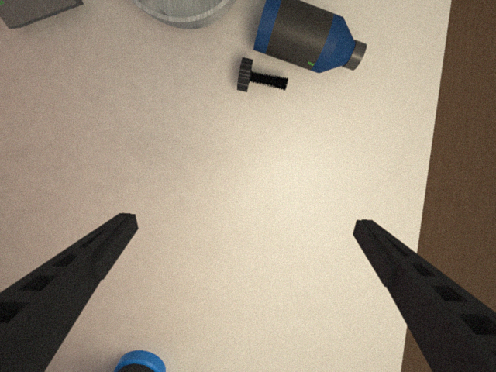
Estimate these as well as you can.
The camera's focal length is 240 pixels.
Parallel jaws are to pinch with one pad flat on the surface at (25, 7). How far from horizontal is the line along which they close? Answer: about 70 degrees
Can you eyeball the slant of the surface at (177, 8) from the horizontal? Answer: about 0 degrees
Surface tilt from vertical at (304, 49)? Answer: about 49 degrees
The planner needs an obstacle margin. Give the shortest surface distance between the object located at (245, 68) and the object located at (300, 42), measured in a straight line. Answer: about 10 millimetres
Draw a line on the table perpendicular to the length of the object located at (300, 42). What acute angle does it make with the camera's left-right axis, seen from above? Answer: about 72 degrees
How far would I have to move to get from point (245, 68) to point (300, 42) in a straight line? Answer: about 66 millimetres
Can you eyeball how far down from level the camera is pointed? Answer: about 75 degrees
